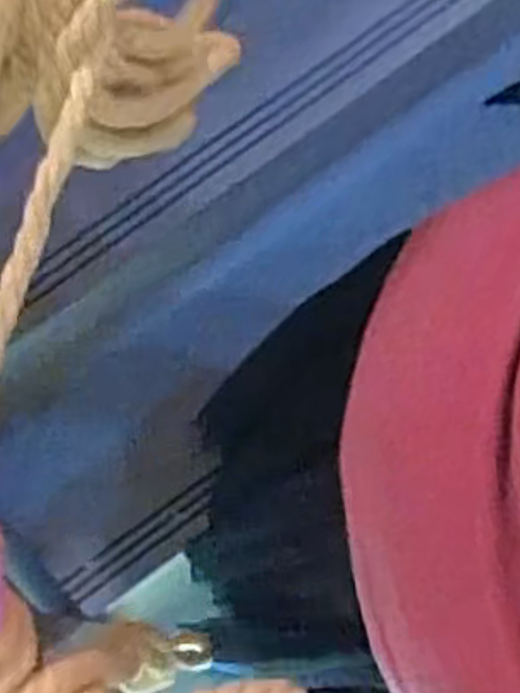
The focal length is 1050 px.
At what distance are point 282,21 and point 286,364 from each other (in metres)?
0.377

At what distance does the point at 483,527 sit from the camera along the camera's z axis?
43.3 cm

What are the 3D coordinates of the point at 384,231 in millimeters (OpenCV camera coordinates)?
(151, -139, 1322)

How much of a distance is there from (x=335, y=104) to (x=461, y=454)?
0.775 metres

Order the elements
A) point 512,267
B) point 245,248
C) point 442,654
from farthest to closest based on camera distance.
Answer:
point 245,248
point 512,267
point 442,654

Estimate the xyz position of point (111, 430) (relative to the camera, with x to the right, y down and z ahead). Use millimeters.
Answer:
(-169, 96, 1179)

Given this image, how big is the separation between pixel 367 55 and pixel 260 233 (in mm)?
228

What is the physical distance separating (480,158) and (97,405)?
0.563 m

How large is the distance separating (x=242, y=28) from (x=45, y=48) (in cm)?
72.3

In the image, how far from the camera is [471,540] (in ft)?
1.419

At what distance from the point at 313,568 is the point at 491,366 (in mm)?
543

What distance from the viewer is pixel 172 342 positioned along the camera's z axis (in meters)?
1.190

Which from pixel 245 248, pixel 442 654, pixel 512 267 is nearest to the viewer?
pixel 442 654

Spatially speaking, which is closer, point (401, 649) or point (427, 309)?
point (401, 649)

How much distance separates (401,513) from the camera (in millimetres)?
453

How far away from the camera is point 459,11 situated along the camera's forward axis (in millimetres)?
1163

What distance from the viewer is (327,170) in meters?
1.256

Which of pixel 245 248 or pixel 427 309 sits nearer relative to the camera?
pixel 427 309

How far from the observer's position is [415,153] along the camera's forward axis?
4.258ft

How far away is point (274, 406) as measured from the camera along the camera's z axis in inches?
38.71

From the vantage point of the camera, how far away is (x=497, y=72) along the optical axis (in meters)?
1.310

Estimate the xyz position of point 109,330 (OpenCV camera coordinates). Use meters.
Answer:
(-0.169, -0.017, 1.170)

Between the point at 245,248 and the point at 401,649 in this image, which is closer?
the point at 401,649
